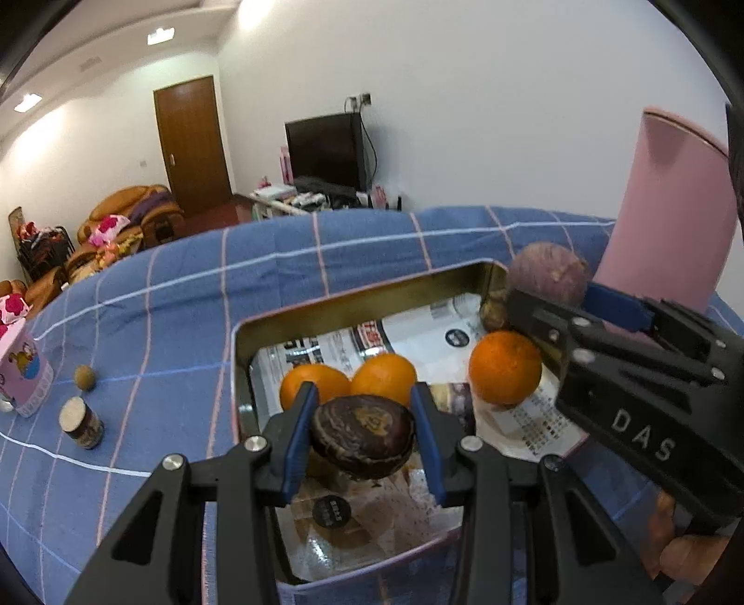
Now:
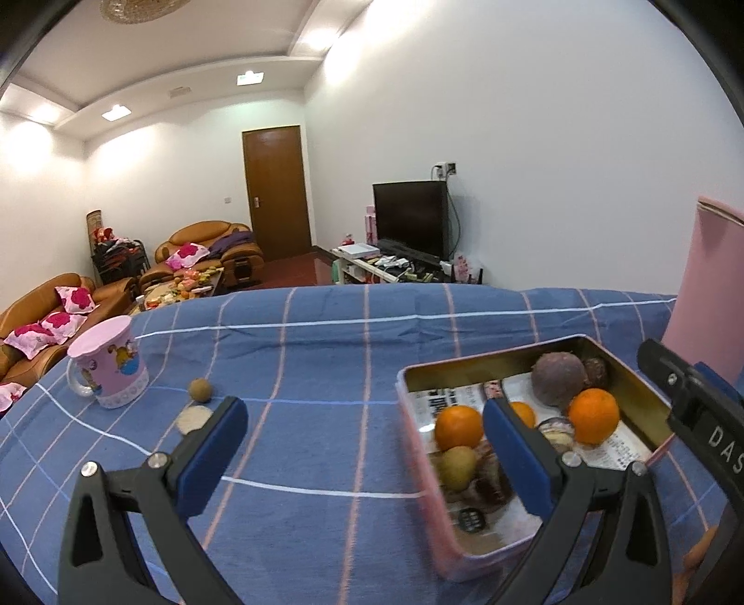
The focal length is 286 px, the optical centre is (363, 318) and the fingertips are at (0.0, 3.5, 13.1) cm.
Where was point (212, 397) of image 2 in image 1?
[97, 382]
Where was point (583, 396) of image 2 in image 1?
[488, 342]
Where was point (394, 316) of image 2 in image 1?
[252, 258]
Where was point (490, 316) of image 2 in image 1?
[366, 243]
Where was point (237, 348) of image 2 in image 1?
[113, 324]
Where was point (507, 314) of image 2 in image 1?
[389, 239]
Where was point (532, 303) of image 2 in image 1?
[422, 224]
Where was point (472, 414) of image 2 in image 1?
[325, 375]
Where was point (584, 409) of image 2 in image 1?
[489, 360]
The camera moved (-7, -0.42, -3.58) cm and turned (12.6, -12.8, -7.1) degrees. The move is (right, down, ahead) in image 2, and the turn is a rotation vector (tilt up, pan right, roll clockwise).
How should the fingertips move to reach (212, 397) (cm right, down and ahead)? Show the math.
In image 1: (97, 382)
Lens distortion: too large to triangulate
Depth by eye ≈ 25.5 cm
Right of the camera ≈ -15.5 cm
Down from the camera ≈ 8.1 cm
From the fingertips = (right, down, depth) - fingertips = (-15.5, 8.1, 25.5) - (0.0, 3.5, 13.1) = (-15.5, 4.6, 12.4) cm
Between the fingers? no
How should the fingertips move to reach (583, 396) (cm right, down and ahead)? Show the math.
In image 1: (488, 342)
Lens distortion: too large to triangulate
Depth by eye ≈ 16.7 cm
Right of the camera ≈ 17.1 cm
Down from the camera ≈ 6.0 cm
From the fingertips = (right, down, depth) - fingertips = (17.1, 6.0, 16.7) - (0.0, 3.5, 13.1) = (17.1, 2.5, 3.6) cm
Between the fingers? no
